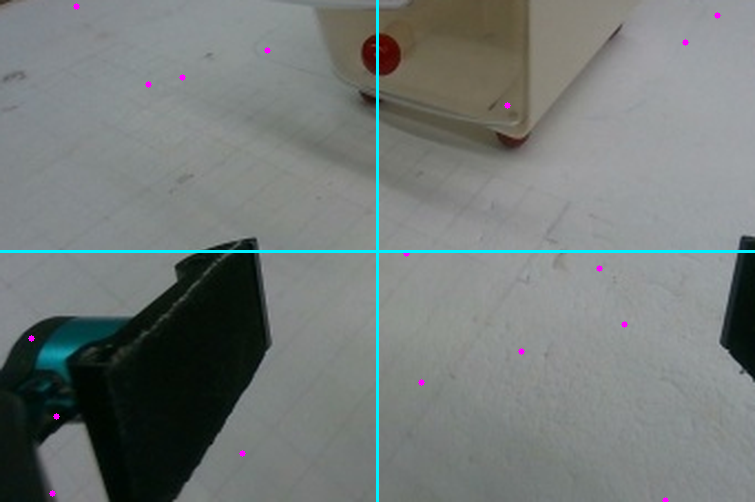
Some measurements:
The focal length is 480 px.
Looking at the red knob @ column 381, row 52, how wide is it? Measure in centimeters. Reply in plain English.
I'd estimate 1.6 cm.
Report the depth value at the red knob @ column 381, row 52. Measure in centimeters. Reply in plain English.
The camera is 20.5 cm from the red knob @ column 381, row 52.
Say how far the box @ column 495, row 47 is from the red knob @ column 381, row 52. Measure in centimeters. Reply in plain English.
They're about 4.8 cm apart.
